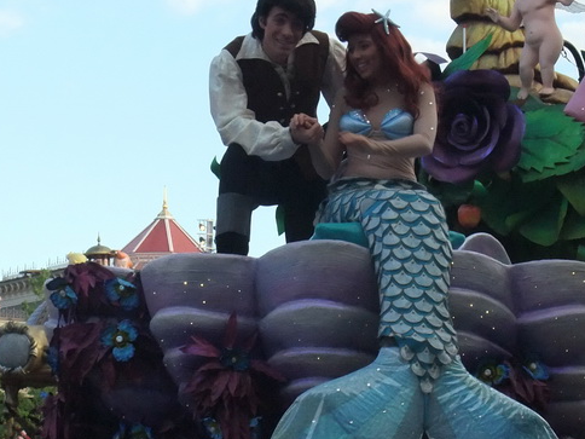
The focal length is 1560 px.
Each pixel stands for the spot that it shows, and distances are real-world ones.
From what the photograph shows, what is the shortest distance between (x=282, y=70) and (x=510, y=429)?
188 cm

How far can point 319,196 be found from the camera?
7.02 meters

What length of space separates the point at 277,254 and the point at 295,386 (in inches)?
20.8

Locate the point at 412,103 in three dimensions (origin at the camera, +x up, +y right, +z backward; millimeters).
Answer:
(485, 504, -6576)

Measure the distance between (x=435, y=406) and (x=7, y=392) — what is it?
2.64 m

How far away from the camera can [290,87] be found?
681 centimetres

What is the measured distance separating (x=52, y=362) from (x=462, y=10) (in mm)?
6038

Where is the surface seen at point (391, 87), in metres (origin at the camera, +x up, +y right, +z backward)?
(0.55, 0.41, -6.61)

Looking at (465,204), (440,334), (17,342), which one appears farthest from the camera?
(465,204)

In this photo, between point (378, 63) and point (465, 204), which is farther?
point (465, 204)

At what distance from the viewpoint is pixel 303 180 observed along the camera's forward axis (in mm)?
6925

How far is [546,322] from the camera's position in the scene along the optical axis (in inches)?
256

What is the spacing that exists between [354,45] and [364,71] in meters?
0.12

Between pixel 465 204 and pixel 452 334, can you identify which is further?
pixel 465 204

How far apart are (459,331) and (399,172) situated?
27.8 inches

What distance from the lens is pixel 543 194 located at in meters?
10.4

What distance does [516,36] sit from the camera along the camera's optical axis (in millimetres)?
11767

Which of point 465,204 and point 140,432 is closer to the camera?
point 140,432

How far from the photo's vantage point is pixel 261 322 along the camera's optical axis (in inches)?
247

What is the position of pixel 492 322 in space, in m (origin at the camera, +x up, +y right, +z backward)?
(-0.43, 0.83, -6.51)

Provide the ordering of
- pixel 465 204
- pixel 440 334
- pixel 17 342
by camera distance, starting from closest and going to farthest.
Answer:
pixel 440 334 → pixel 17 342 → pixel 465 204

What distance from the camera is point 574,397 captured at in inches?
258

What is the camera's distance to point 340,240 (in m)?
6.36
